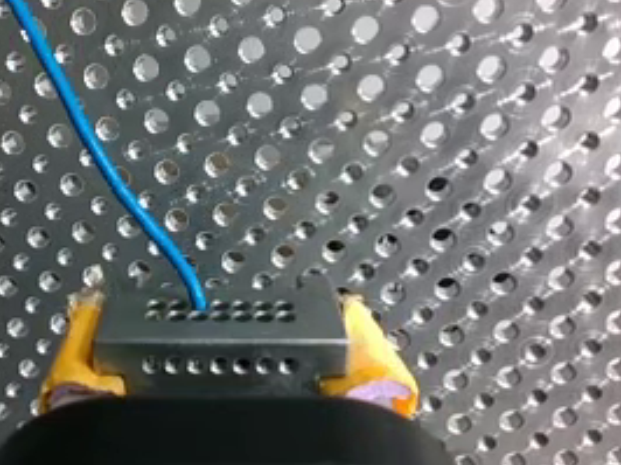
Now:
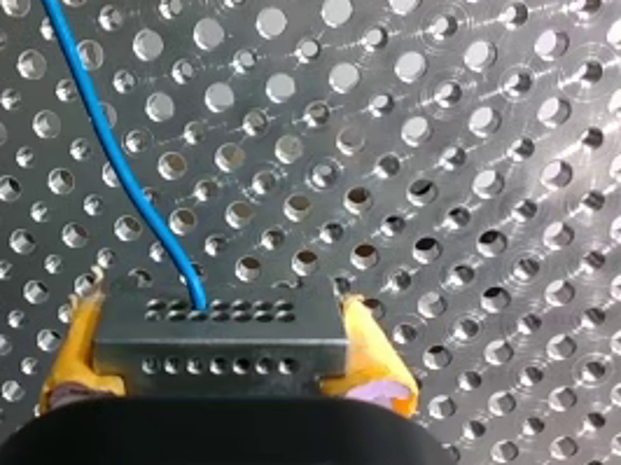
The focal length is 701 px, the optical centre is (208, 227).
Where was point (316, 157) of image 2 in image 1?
[290, 165]
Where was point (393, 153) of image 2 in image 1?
[357, 162]
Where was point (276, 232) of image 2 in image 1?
[258, 229]
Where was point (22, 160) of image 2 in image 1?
[38, 166]
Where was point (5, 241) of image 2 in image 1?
[23, 237]
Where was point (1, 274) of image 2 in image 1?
[19, 265]
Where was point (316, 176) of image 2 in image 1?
[290, 181]
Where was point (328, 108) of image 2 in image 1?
[300, 122]
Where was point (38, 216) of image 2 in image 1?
[51, 214]
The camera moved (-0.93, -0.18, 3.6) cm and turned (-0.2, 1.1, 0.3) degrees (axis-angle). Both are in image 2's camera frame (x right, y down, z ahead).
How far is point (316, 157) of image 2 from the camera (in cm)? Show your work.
Match in image 1: (290, 165)
Lens distortion: small
Without the rotation = (290, 165) rotated by (0.2, -1.1, -0.3) degrees = (276, 162)
Shift in x = 276 - 316 = -40 px
Pixels from centre = 276 - 208 = 68 px
Depth = (focal length × move right - pixels from centre × move ahead) / shift = (701 × (-0.93) - 68 × 3.6) / (-40) = (-651.93 - 244.8) / (-40) = -896.73 / (-40) = 22.4 cm
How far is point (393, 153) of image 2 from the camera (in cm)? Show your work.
Match in image 1: (357, 162)
Lens distortion: small
Without the rotation = (357, 162) rotated by (0.2, -1.1, -0.3) degrees = (343, 159)
Shift in x = 343 - 393 = -50 px
Pixels from centre = 343 - 208 = 135 px
Depth = (focal length × move right - pixels from centre × move ahead) / shift = (701 × (-0.93) - 135 × 3.6) / (-50) = (-651.93 - 486) / (-50) = -1137.93 / (-50) = 22.8 cm
